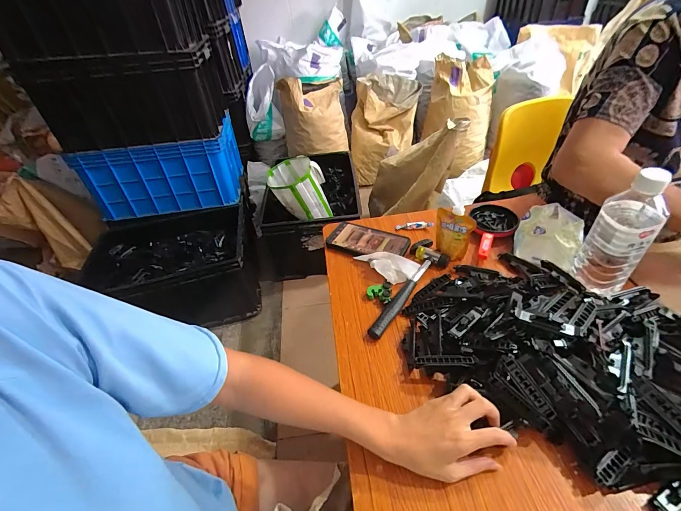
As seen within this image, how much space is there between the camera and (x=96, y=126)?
1.294 meters

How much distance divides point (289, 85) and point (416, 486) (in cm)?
177.0

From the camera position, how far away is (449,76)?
5.876 feet

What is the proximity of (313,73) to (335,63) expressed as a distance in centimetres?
20.5

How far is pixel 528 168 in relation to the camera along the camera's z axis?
1103mm

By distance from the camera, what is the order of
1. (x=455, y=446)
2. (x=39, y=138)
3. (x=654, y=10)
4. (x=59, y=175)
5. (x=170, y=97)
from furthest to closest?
(x=39, y=138)
(x=59, y=175)
(x=170, y=97)
(x=654, y=10)
(x=455, y=446)

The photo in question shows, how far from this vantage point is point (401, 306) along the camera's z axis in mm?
536

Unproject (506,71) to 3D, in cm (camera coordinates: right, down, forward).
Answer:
(89.7, -99.8, 176.1)

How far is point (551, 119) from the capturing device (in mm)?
986

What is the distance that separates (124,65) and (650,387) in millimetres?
1598

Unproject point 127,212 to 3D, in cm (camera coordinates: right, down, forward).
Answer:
(-96.7, -19.7, 148.1)

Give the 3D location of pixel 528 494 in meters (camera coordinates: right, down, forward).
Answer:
(0.203, 0.256, 0.350)

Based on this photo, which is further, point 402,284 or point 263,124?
point 263,124

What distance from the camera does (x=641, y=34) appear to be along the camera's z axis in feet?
1.722

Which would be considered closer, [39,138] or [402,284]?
[402,284]

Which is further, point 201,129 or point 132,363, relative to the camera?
point 201,129

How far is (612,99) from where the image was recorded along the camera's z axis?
0.533 metres

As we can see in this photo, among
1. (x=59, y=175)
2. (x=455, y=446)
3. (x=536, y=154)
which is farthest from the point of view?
(x=59, y=175)

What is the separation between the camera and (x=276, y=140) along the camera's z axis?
7.158 ft

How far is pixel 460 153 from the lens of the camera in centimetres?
195.2

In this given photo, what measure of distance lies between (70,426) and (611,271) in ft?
2.124

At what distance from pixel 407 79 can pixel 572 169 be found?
1.762 metres

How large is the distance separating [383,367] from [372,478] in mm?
137
